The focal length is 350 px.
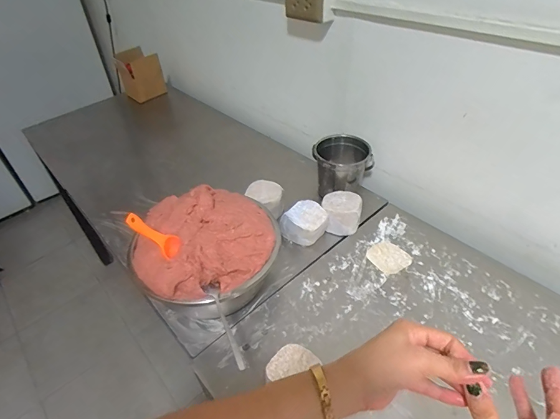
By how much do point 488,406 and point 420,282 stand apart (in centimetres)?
45.8

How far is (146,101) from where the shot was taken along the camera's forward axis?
55.41 inches

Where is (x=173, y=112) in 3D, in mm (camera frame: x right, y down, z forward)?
(-450, -407, 1451)

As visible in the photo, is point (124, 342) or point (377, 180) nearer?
point (377, 180)

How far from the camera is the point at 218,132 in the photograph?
1207 millimetres

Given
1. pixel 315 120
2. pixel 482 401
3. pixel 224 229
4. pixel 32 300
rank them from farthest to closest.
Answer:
1. pixel 32 300
2. pixel 315 120
3. pixel 224 229
4. pixel 482 401

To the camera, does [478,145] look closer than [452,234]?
Yes

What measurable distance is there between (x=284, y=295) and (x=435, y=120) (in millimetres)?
486

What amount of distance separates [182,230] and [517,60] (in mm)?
637

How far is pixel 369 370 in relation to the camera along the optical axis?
0.978ft

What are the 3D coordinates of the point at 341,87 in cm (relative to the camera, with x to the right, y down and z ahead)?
(15.8, -31.9, 92.8)

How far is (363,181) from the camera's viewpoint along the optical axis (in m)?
0.97

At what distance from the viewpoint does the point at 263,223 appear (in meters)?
0.66

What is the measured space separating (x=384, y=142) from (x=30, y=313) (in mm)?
1815

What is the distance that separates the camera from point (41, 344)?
160.0 centimetres

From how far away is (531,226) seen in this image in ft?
2.37

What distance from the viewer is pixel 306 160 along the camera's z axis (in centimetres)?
104.1

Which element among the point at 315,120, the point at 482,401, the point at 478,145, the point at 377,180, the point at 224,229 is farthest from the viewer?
the point at 315,120

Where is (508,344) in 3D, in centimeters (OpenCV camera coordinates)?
(39.8, 23.6, 64.2)

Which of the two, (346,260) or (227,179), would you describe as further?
(227,179)

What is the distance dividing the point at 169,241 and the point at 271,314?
9.86 inches

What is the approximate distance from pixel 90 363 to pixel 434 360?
5.049 feet

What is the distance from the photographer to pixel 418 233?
83.7 centimetres
